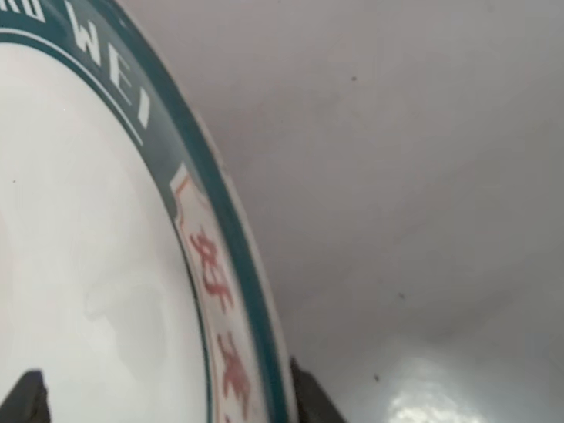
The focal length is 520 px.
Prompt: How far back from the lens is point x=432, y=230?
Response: approx. 4.5 in

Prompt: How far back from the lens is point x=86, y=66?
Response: approx. 4.5 in

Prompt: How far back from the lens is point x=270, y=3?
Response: approx. 4.5 in

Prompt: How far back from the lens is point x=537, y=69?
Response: approx. 4.0 in

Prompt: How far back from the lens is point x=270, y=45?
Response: approx. 4.6 in

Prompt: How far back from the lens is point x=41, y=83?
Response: approx. 5.0 in

